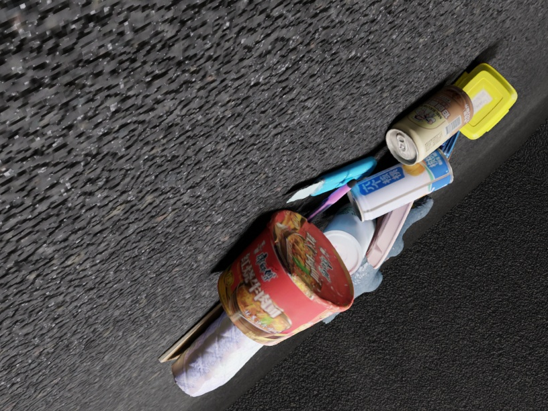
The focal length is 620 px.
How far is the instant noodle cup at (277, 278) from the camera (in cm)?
72.1
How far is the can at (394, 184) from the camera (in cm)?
82.1
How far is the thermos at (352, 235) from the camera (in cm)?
87.9
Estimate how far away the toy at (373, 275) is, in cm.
128.6
